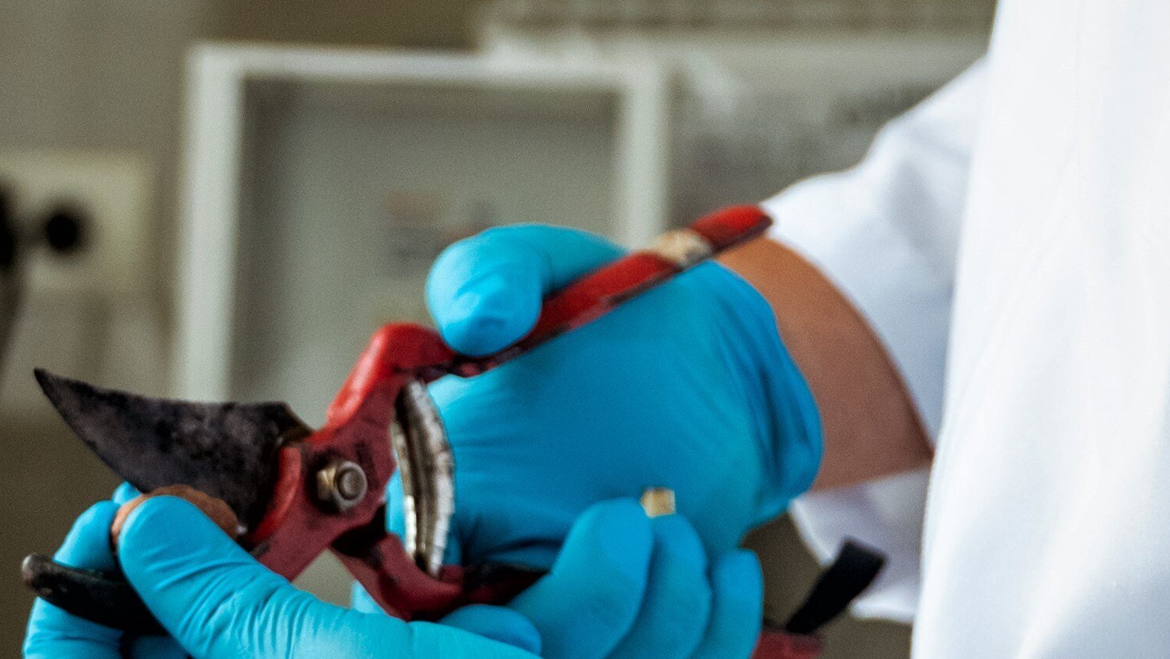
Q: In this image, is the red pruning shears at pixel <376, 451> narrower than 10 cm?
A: Yes.
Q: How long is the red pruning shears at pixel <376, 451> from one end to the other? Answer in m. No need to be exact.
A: 0.19 m or so.
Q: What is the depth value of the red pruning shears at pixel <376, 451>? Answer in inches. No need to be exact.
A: The depth is 35 in.
